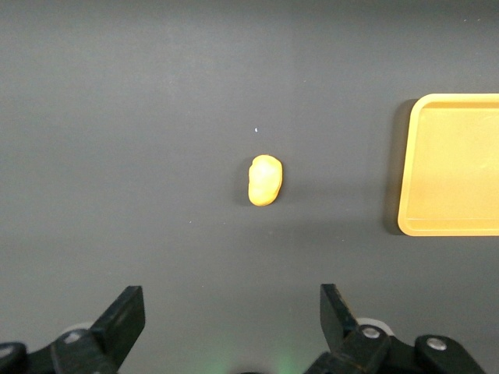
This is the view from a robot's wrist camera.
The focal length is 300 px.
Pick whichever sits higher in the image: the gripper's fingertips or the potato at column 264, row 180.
the potato at column 264, row 180
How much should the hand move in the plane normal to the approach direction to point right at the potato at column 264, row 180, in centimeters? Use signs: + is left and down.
(-3.2, -4.8)
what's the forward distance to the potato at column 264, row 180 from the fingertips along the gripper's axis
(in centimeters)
36.4
